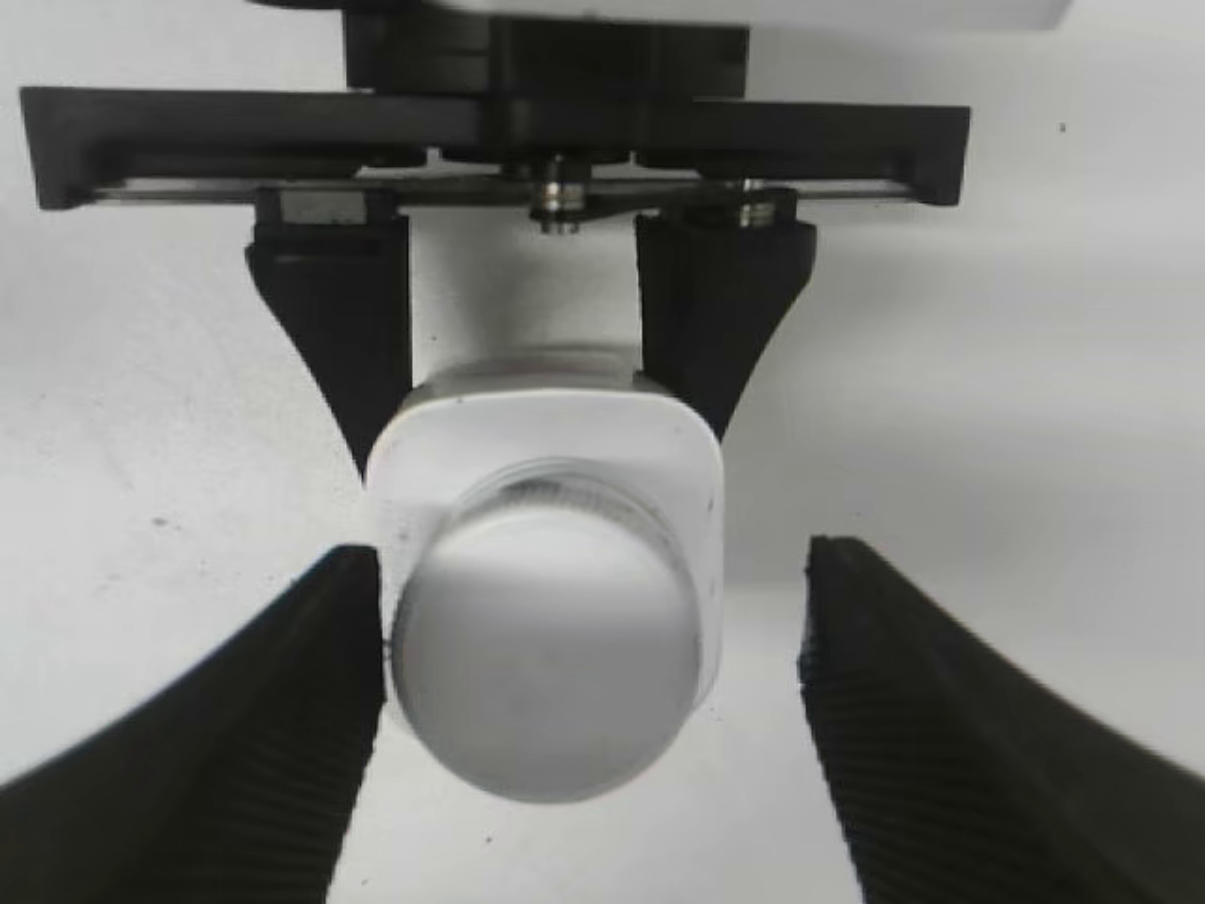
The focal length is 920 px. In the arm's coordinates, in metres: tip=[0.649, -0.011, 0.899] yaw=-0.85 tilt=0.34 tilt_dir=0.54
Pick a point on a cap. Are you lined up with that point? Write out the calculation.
Cap: pixel (546, 652)
Where the gripper would land: (597, 611)
Error right in the image ≈ -0.006 m
Error up in the image ≈ -0.003 m
Image right, in the arm's axes = (cos(yaw), sin(yaw)) = (cos(-0.85), sin(-0.85)) = (0.660, -0.751)
Image up, in the arm's axes = (-sin(yaw), cos(yaw)) = (0.751, 0.660)
Move = error right × image right + error up × image up = -0.006 × (0.660, -0.751) + (-0.003) × (0.751, 0.660) = (-0.006, 0.003) m
New position = tip + move = (0.649, -0.011) + (-0.006, 0.003) = (0.643, -0.008) m
Distance to move = √((-0.006)² + 0.003²) = 0.007 m
Lined up (within 0.02 m)? 0.007 < 0.02, so yes
